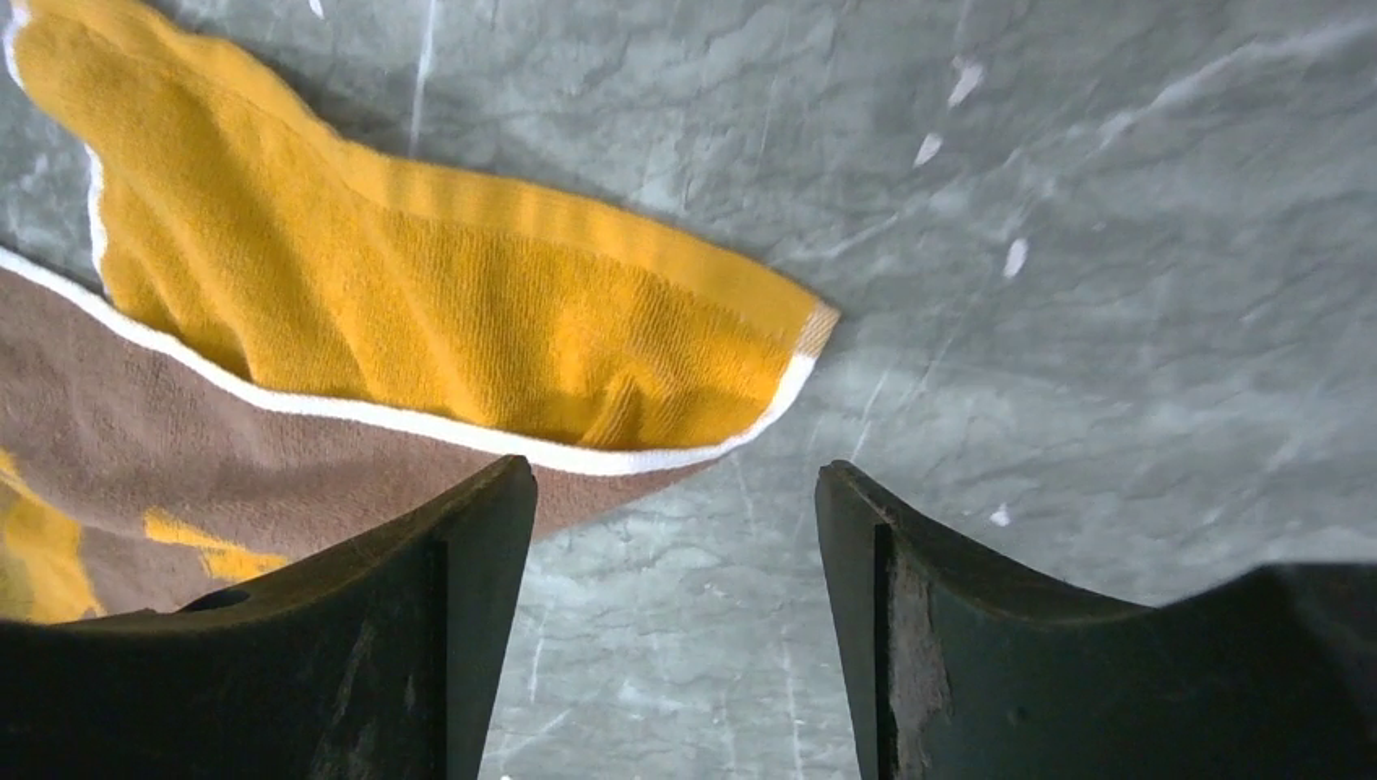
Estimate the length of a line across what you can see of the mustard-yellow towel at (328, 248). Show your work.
True size ≈ 21.0 cm
Opposite edges: (91, 149), (756, 428)
Apparent size = √((756 − 91)² + (428 − 149)²) = 721 px
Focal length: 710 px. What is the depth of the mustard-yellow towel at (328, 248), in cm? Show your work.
Distance from the camera = focal length × true size / apparent size = 710 × 21.0 / 721 = 20.7 cm
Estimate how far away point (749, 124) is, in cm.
16.4
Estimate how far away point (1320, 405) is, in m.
0.153
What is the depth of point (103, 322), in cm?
23.5
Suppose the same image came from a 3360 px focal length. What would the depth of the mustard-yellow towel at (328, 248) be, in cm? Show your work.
Distance from the camera = focal length × true size / apparent size = 3360 × 21.0 / 721 = 97.9 cm
